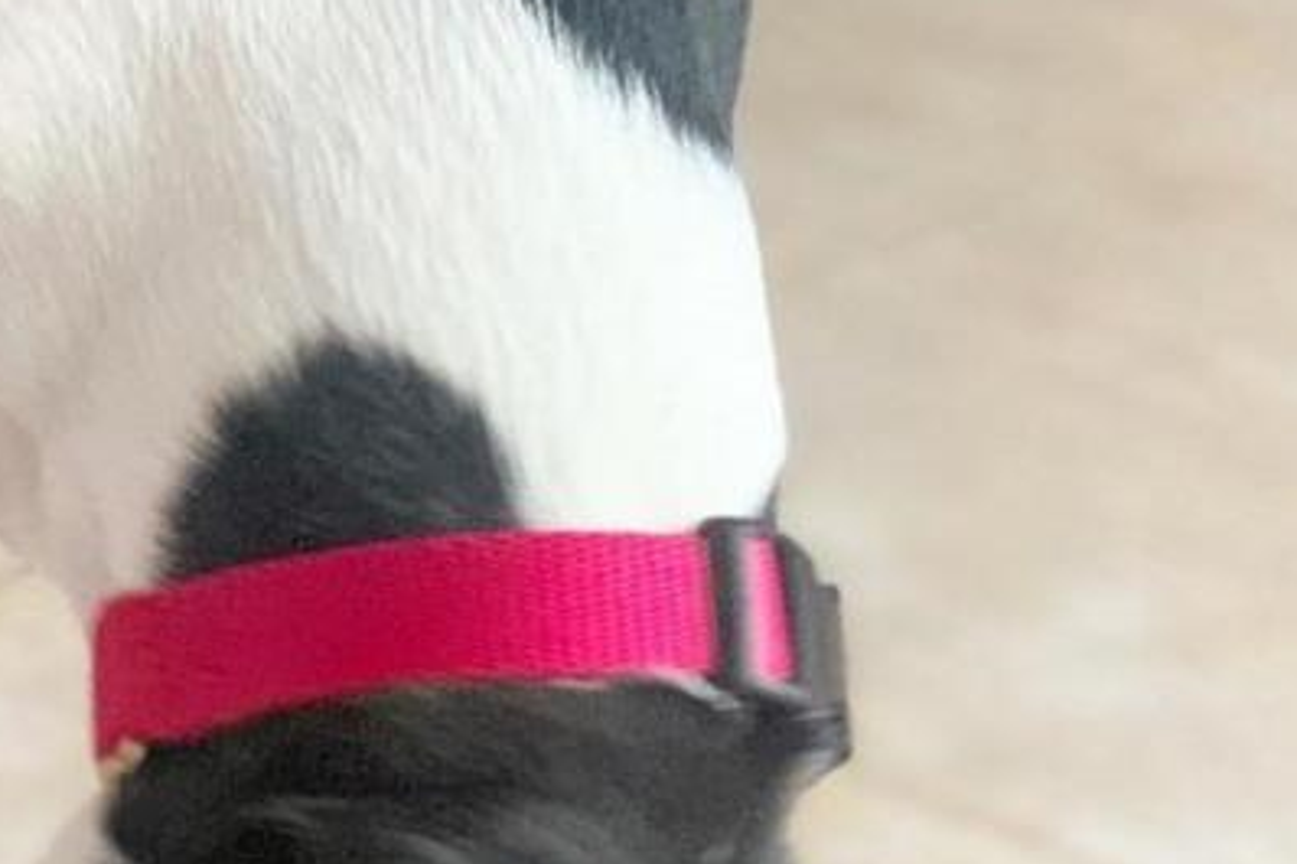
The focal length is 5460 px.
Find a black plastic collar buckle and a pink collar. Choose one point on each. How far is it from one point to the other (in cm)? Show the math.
Black plastic collar buckle: at (809, 640), depth ≈ 81.9 cm
Pink collar: at (467, 627), depth ≈ 78.9 cm
Gap across the image ≈ 5.2 cm
Depth gap = 81.9 − 78.9 = 3.0 cm
Straight-line distance = √(gap across the image² + depth gap²) = √(5.2² + 3.0²) = 6.0 cm
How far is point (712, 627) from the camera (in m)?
0.804
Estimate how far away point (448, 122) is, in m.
0.838
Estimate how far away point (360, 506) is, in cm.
81.3
